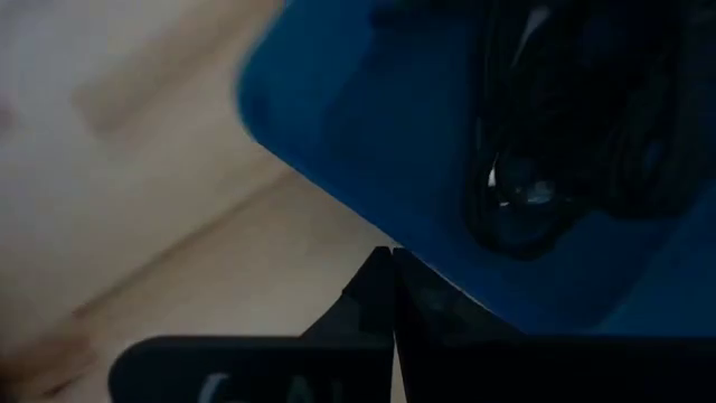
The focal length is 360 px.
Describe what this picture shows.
A black gripper is seen close up over a pale wood-look surface, next to a flat blue tray-like object with a shiny black item on it.
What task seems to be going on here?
The gripper may be picking up or placing something at the blue tray-like object, though the exact task isn't clear.
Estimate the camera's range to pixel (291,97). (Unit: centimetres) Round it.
17
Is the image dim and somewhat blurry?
Yes, it is dim and blurry.
